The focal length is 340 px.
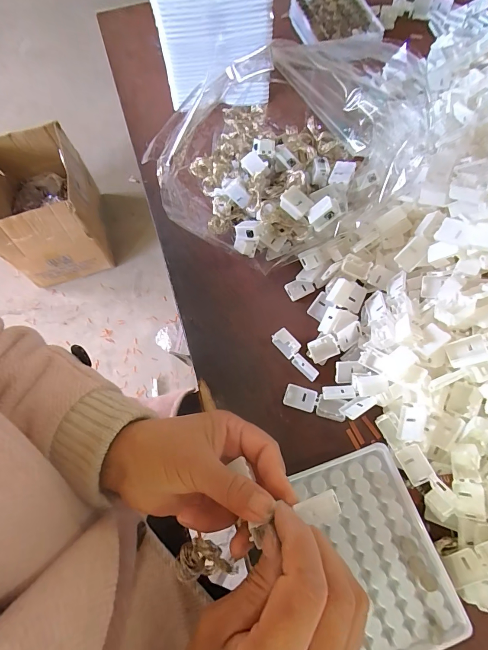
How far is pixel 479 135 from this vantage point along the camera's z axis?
33.0 cm

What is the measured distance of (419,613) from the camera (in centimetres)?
23.5

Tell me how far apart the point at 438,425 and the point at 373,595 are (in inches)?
5.21

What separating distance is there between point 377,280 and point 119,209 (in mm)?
1301

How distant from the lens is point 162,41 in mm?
392

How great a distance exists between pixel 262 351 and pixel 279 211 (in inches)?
5.27

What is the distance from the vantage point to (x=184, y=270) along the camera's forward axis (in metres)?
0.384

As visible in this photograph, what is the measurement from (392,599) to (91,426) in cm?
24.5

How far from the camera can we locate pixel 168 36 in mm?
391

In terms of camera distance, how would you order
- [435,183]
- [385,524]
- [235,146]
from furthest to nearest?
1. [235,146]
2. [435,183]
3. [385,524]

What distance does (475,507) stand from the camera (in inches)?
9.89

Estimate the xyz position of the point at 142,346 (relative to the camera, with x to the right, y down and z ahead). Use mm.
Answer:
(-332, 70, 1109)

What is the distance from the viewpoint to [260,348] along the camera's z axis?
335 millimetres

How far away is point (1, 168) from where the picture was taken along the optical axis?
1160 mm

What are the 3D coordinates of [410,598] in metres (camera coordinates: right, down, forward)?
(0.117, 0.193, 0.239)

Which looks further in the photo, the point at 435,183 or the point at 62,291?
the point at 62,291

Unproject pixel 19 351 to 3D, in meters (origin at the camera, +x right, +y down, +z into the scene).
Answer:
(-0.195, 0.023, 0.295)

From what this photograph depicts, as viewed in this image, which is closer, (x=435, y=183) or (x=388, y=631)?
(x=388, y=631)

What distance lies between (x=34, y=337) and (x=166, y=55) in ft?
1.182

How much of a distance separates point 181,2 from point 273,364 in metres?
0.402

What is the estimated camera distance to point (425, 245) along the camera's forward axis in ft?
0.979

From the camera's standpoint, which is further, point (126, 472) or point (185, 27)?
point (185, 27)

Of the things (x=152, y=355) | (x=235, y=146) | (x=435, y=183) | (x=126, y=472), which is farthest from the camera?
(x=152, y=355)
